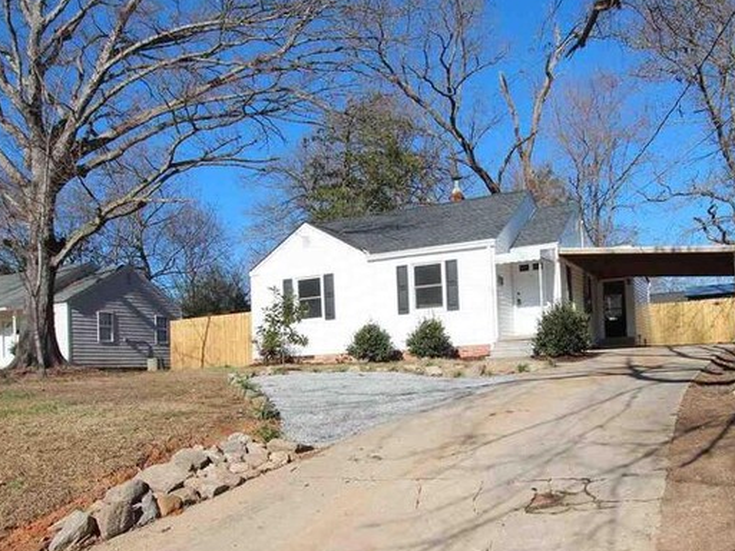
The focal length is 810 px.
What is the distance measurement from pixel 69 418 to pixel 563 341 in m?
11.3

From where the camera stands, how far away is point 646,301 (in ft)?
95.8

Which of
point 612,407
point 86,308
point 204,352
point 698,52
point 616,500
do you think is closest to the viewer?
point 616,500

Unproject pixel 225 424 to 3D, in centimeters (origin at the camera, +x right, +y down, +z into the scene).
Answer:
(-170, 178, 960)

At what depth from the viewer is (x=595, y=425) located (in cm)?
872

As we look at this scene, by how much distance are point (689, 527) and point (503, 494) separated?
158cm

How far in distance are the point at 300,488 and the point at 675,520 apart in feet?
10.7

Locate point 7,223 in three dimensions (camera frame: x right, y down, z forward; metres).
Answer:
(-11.03, -1.58, 24.51)

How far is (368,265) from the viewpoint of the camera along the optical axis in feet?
72.2

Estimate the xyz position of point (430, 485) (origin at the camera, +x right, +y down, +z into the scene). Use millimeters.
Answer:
(545, 1822, 6991)

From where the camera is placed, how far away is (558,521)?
226 inches

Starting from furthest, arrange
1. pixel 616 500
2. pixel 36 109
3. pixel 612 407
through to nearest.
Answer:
1. pixel 36 109
2. pixel 612 407
3. pixel 616 500

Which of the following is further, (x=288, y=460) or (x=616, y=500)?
(x=288, y=460)

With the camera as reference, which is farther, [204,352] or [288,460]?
[204,352]

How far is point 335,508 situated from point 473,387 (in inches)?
248

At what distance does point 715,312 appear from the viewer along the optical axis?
25.9 metres

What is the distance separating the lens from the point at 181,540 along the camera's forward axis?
629cm

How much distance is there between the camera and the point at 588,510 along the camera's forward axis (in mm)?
5928

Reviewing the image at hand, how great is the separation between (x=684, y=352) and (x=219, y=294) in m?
31.7

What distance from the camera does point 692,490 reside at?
6.04m

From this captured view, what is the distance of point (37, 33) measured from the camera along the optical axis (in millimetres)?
20681

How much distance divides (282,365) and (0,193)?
29.7 feet

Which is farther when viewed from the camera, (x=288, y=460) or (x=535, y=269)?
(x=535, y=269)
